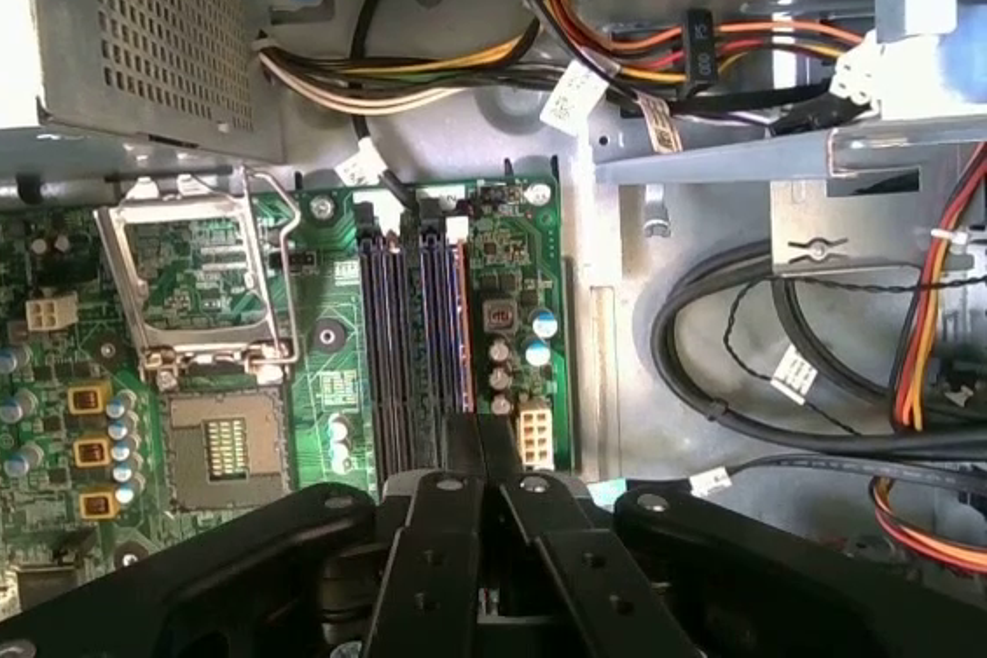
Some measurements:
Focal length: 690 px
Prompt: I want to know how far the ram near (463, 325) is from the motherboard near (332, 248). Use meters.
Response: Looks like 0.056 m.

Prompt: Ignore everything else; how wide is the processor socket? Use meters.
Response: It's about 0.039 m across.

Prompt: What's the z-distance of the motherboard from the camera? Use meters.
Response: 0.230 m or so.

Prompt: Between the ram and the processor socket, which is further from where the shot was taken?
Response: The processor socket is deeper.

